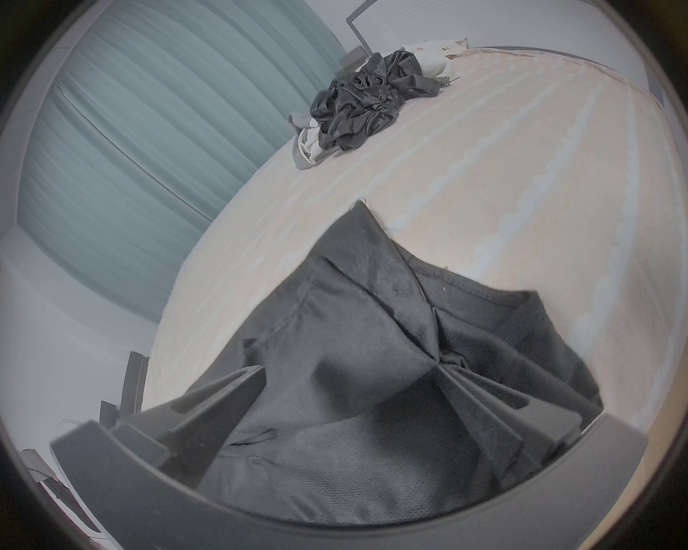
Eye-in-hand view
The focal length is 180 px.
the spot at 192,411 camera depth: 42 mm.
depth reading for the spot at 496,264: 95 mm.
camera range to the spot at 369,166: 230 mm.
